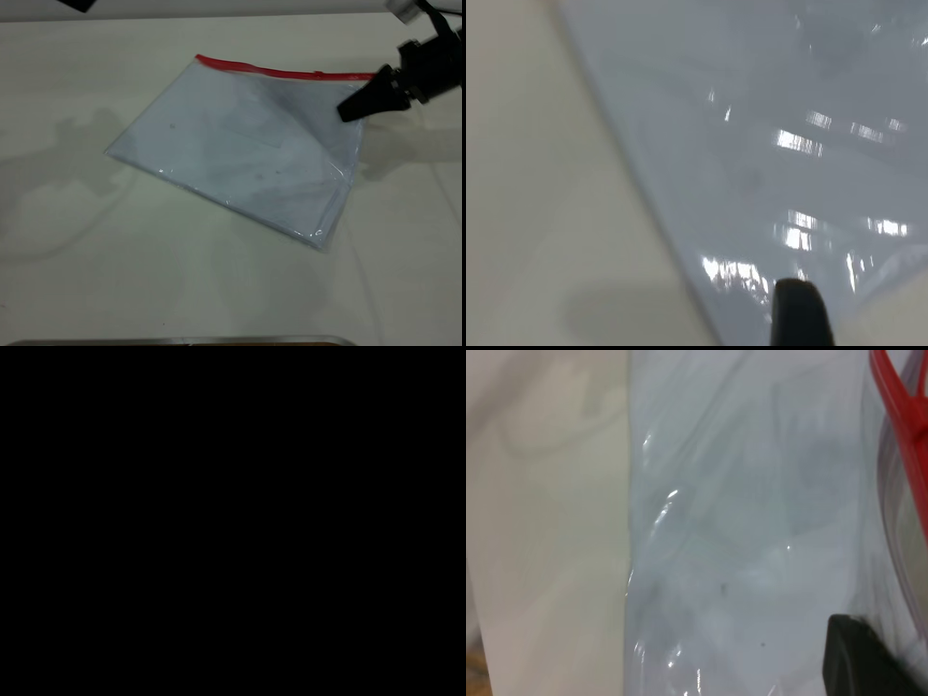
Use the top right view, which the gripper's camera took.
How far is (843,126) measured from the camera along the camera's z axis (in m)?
0.366

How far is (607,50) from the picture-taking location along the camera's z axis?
0.374m

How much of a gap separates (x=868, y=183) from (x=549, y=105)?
0.593 feet

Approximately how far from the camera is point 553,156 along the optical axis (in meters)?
0.360

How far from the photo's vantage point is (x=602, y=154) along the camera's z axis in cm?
36.1

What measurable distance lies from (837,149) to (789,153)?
27 millimetres

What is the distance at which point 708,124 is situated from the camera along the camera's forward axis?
14.36 inches

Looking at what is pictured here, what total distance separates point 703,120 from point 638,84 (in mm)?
42

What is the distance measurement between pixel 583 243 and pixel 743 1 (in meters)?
0.165

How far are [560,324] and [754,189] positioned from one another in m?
0.125

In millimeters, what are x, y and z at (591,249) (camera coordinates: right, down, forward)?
(-56, 41, 350)

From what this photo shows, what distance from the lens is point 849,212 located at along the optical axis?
35.7 cm

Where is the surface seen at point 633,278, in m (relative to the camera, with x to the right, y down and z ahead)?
(-0.033, 0.056, 0.347)

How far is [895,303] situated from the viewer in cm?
34.8

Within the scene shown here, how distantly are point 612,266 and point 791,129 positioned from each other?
0.124m

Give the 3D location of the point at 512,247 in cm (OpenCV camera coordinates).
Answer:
(-9.8, 4.0, 34.9)

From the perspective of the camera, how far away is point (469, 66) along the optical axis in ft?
1.218

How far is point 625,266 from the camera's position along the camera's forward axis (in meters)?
0.348
